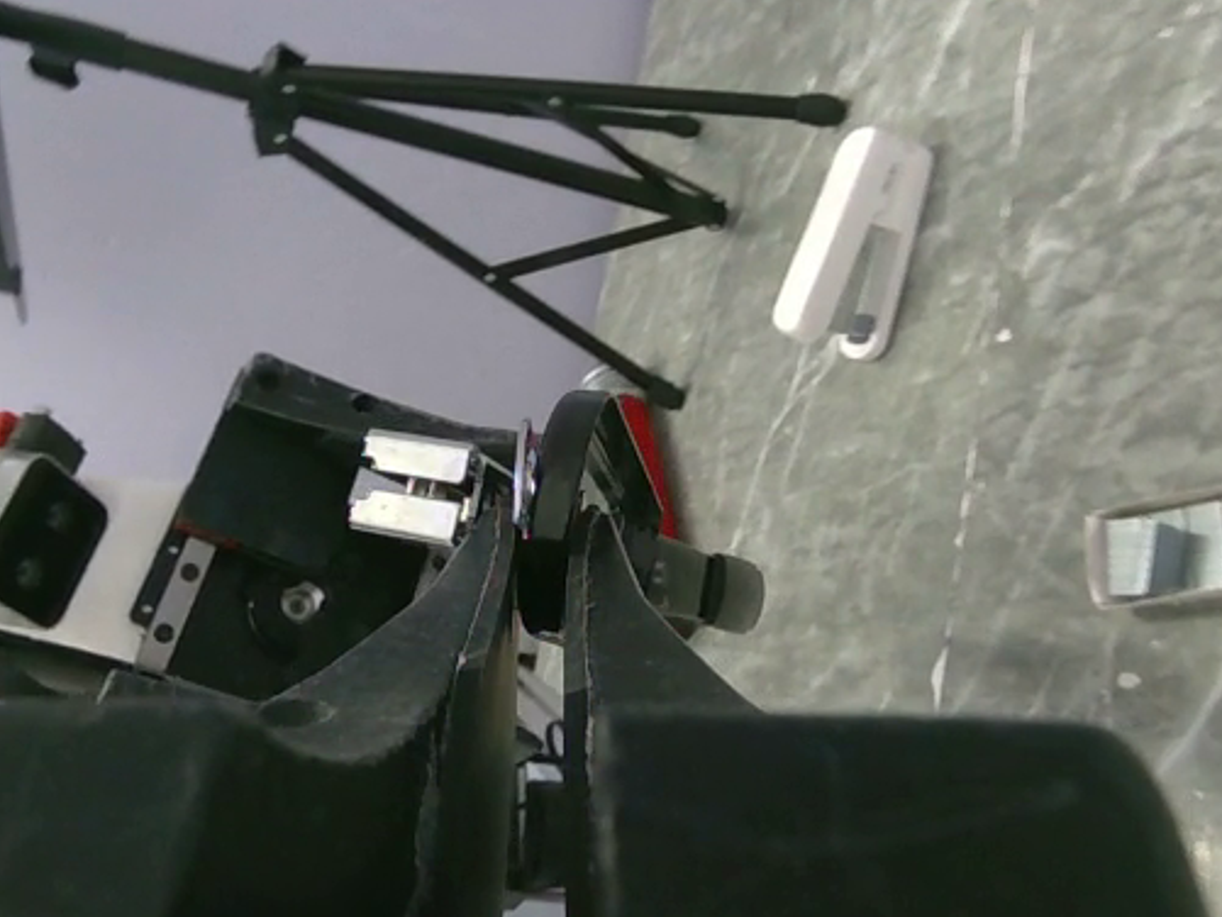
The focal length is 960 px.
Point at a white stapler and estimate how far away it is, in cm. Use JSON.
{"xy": [859, 237], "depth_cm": 44.5}
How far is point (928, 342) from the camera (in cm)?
43.2
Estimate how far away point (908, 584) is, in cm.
41.3
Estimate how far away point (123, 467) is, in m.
0.79
